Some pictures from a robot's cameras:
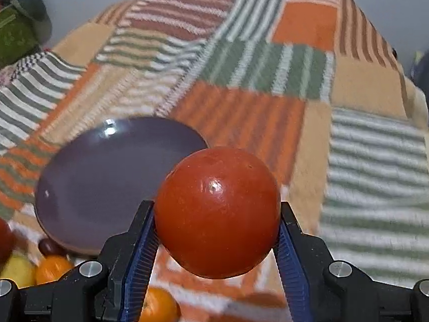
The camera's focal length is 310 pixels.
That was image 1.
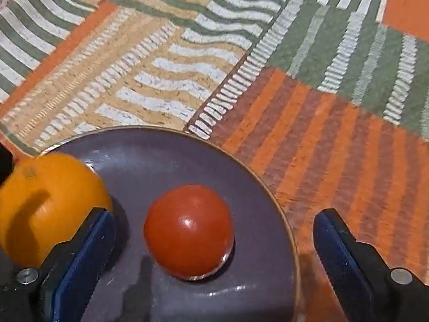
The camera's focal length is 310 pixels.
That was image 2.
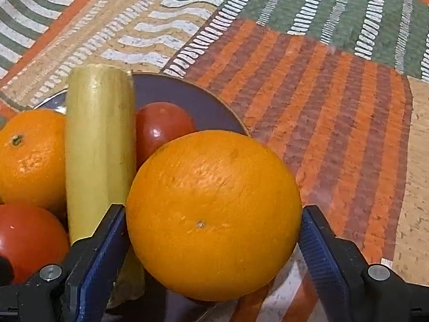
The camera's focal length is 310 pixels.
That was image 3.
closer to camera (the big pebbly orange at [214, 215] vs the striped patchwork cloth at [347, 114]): the big pebbly orange
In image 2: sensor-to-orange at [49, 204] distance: 5.1in
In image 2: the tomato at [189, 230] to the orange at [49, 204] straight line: 2.7in
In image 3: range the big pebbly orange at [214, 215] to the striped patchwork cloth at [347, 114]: 5.6in
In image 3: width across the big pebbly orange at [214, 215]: 2.5in
